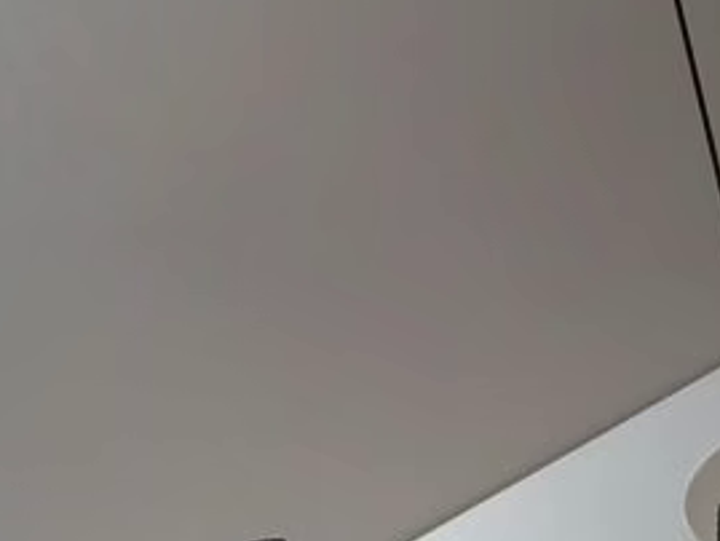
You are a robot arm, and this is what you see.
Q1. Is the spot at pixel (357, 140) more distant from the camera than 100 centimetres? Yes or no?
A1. no

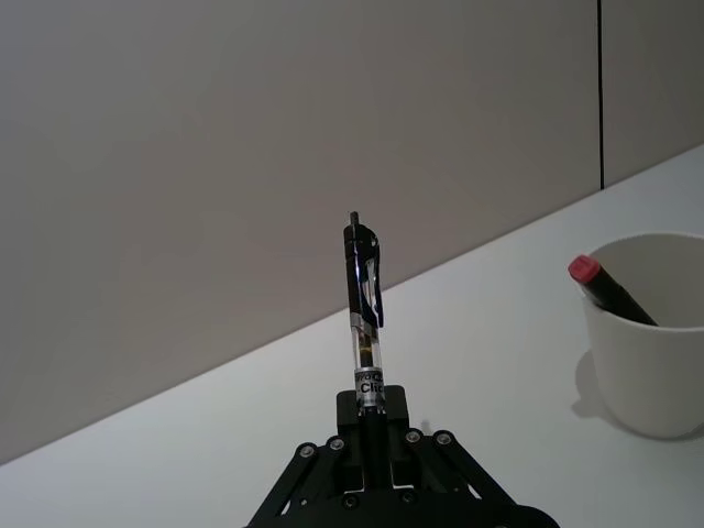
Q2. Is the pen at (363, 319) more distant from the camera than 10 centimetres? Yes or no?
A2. yes

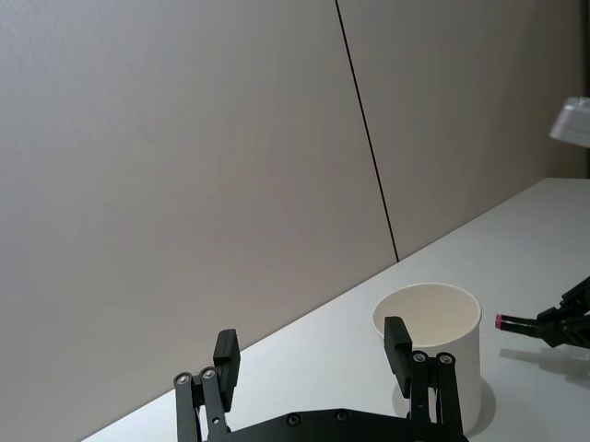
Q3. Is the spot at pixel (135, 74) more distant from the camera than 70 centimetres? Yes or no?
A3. no

